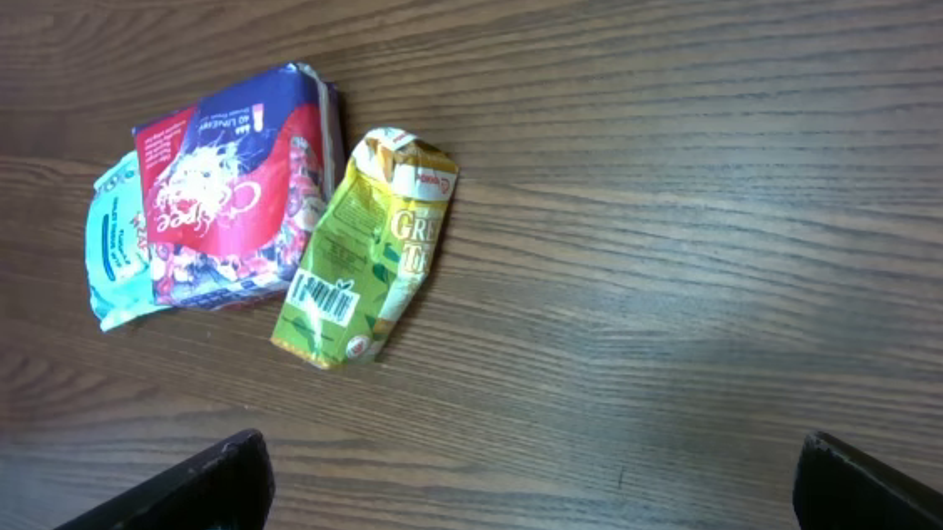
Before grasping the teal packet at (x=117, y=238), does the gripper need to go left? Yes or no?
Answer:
yes
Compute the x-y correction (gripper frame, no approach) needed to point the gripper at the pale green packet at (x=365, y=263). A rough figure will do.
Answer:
left 4 inches; down 2 inches
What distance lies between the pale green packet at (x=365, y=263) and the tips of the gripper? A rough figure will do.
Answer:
approx. 9 inches
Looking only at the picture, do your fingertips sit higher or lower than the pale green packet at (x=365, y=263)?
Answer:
lower
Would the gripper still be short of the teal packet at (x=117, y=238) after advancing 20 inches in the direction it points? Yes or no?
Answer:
no
